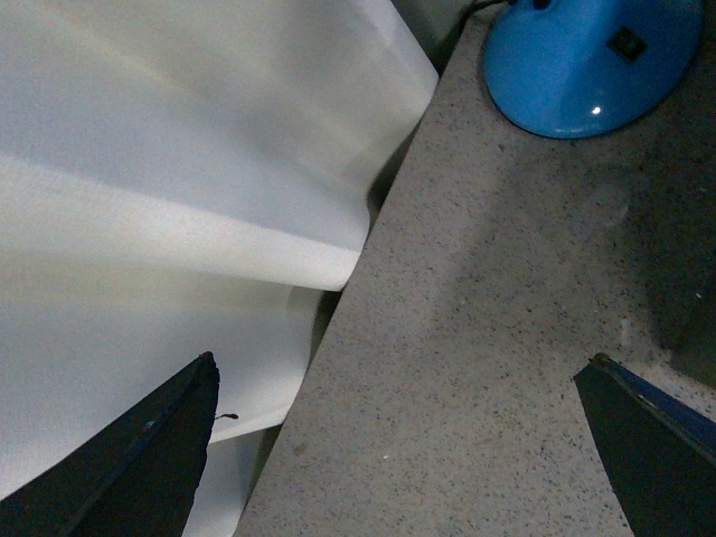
<question>which is deeper point [531, 209] or point [299, 502]
Format: JSON</question>
<answer>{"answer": "point [299, 502]"}</answer>
<question>which is deeper point [113, 361] or point [557, 266]
Format: JSON</question>
<answer>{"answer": "point [557, 266]"}</answer>
<question>which is deeper point [685, 196] or point [293, 159]
Format: JSON</question>
<answer>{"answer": "point [293, 159]"}</answer>
<question>Let me know whether point [700, 348] is farther from the camera than 20 inches. Format: JSON</question>
<answer>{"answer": false}</answer>
<question>Kindly provide the distance between point [293, 159] and point [685, 196]. I need it in inches. Format: JSON</question>
<answer>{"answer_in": 11}</answer>
